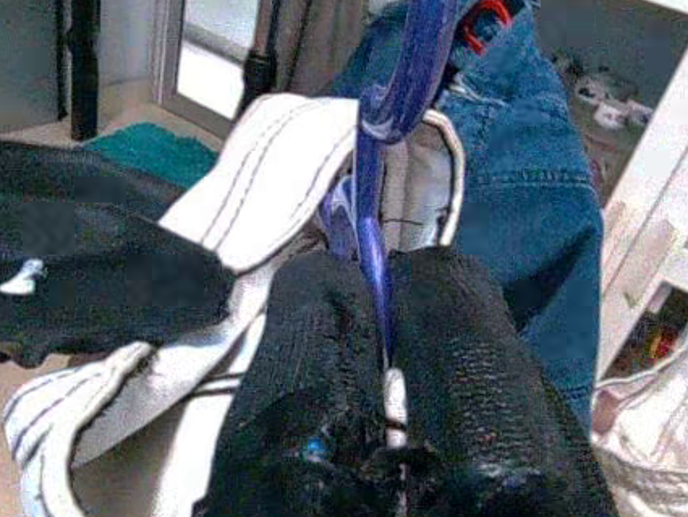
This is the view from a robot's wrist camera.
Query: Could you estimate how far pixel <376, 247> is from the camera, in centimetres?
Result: 9.7 cm
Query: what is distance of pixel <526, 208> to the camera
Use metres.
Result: 0.363 m
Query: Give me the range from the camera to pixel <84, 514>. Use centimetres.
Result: 9.5 cm
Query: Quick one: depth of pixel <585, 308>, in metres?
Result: 0.379 m
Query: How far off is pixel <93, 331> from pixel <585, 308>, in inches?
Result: 12.7 in
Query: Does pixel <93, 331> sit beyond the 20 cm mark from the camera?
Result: no
